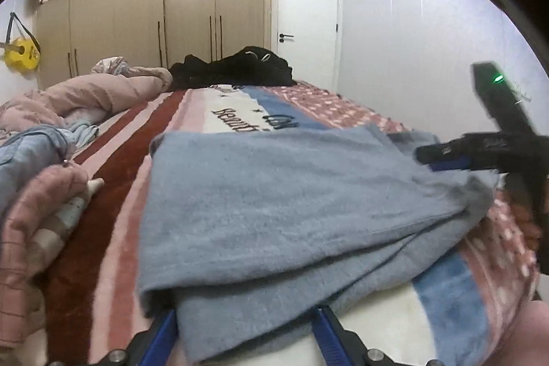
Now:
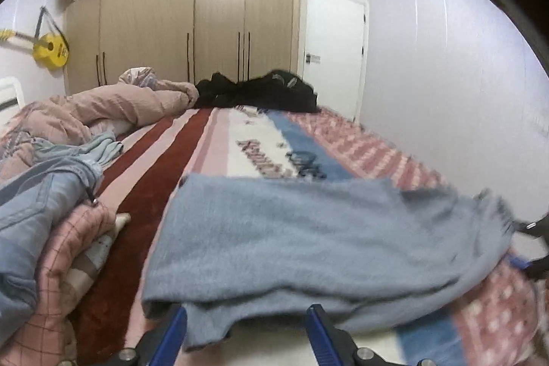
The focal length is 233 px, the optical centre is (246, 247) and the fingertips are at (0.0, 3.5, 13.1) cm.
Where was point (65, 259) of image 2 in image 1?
[32, 213]
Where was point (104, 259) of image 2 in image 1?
[76, 220]
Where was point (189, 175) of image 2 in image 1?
[168, 134]
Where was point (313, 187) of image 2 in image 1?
[303, 134]
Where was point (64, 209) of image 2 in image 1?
[33, 166]
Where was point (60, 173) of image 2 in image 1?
[31, 135]
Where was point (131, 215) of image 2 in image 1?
[105, 180]
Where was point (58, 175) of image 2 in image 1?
[29, 136]
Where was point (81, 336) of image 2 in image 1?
[50, 302]
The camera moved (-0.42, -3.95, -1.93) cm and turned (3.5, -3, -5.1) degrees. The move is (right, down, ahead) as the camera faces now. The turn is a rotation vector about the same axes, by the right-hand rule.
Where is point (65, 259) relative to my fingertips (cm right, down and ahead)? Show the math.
In image 1: (32, 213)
Lens distortion: too large to triangulate
Estimated depth ≈ 13.8 cm
Right of the camera ≈ -13.8 cm
Down from the camera ≈ 0.9 cm
From the fingertips = (right, down, depth) - fingertips = (-13.8, 0.9, 13.8) - (0.0, 3.5, 13.1) = (-13.8, -2.6, 0.7) cm
Between the fingers? no
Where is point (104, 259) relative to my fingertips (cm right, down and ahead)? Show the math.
In image 1: (76, 220)
Lens distortion: too large to triangulate
Estimated depth ≈ 20.0 cm
Right of the camera ≈ -14.1 cm
Down from the camera ≈ 1.1 cm
From the fingertips = (right, down, depth) - fingertips = (-14.1, 1.1, 20.0) - (0.0, 3.5, 13.1) = (-14.1, -2.4, 6.9) cm
Between the fingers? no
